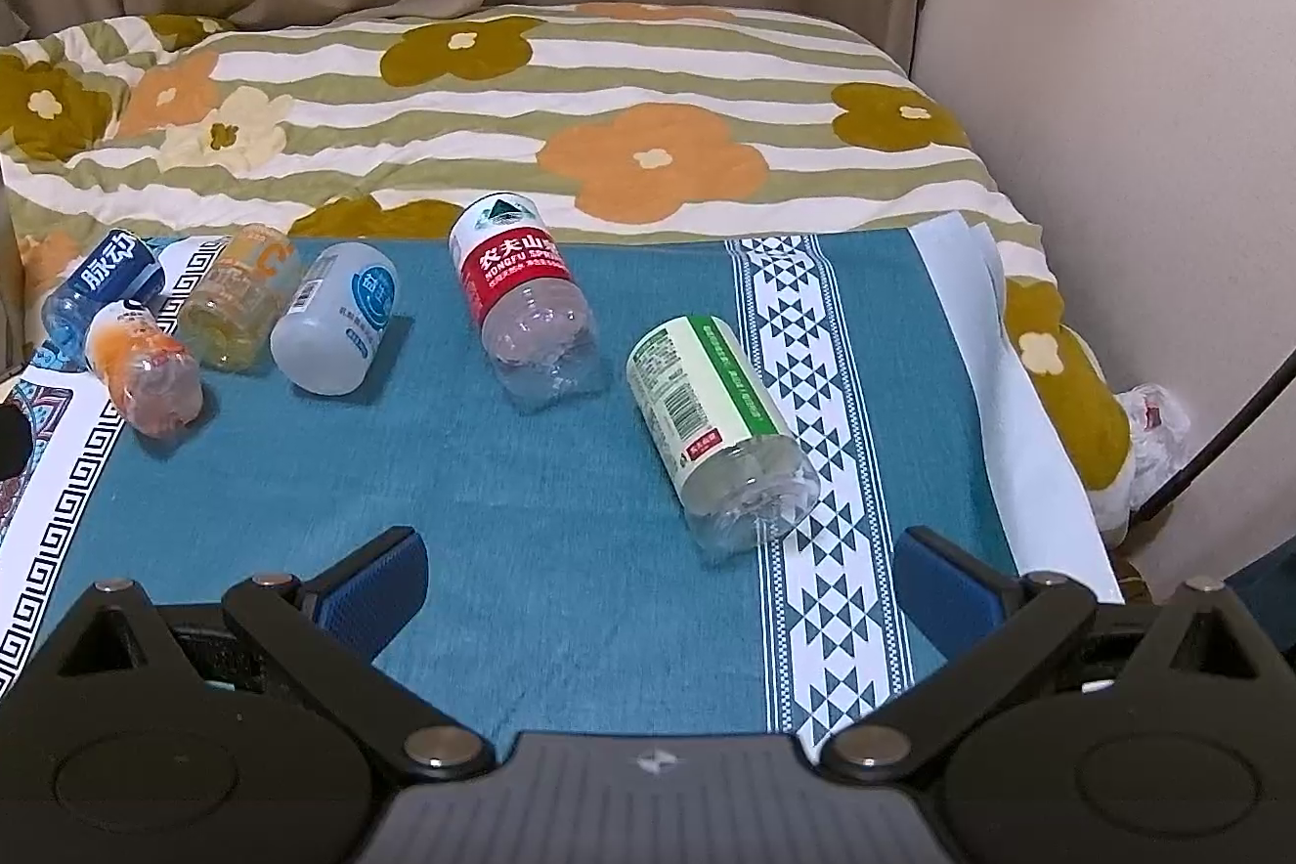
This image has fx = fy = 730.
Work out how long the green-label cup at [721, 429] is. 4.7 inches
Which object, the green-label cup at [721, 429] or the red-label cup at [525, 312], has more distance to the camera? The red-label cup
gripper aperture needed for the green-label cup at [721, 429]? 2.3 inches
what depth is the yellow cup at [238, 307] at 14.8 inches
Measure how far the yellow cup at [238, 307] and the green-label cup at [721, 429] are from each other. 11.2 inches
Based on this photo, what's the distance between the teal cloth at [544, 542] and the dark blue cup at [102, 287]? 13.4 inches
